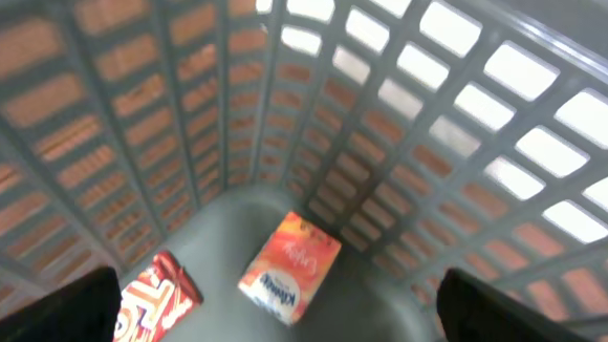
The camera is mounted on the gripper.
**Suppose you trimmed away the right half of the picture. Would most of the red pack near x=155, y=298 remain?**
yes

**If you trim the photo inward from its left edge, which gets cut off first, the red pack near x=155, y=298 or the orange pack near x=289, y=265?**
the red pack

